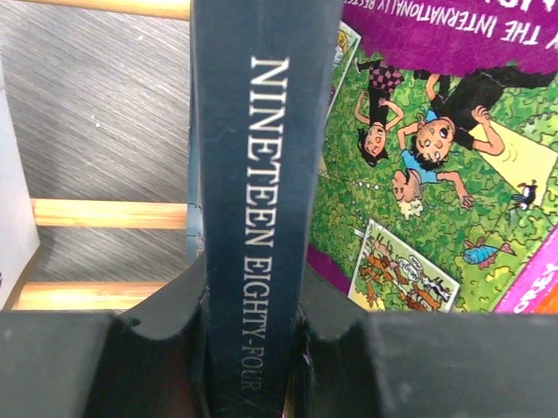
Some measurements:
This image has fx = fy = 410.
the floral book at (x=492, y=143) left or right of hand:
right
